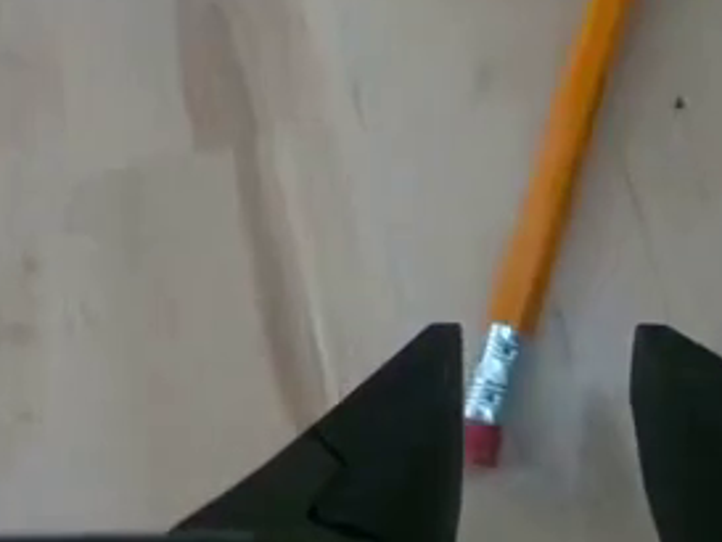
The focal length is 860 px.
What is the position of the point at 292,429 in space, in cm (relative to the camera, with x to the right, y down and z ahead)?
(-1.0, 2.3, 13.1)

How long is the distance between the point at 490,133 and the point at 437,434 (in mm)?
75

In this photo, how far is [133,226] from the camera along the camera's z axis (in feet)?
0.48

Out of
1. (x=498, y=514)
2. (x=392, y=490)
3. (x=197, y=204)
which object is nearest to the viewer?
(x=392, y=490)

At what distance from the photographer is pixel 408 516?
66mm

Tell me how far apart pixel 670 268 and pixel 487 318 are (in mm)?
30

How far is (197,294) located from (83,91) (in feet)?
0.15

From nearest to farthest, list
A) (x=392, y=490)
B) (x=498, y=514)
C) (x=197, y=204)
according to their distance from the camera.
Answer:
1. (x=392, y=490)
2. (x=498, y=514)
3. (x=197, y=204)

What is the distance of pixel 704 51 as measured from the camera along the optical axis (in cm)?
14.2

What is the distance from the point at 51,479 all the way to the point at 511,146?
0.09 m

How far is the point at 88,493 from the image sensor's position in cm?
13.2

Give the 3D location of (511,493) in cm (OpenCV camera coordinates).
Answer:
(2.2, 3.2, 12.3)

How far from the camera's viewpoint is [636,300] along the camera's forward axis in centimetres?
13.0

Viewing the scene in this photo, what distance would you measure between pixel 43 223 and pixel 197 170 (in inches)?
1.02

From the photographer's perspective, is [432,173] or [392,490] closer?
[392,490]

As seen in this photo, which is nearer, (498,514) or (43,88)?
(498,514)

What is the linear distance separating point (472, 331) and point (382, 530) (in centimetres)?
7.4

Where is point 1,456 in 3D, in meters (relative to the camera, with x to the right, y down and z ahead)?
(-0.052, 0.027, 0.136)

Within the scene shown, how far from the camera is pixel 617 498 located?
12.1 centimetres

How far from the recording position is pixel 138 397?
136mm

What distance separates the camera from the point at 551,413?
0.13 metres

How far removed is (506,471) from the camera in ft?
0.41
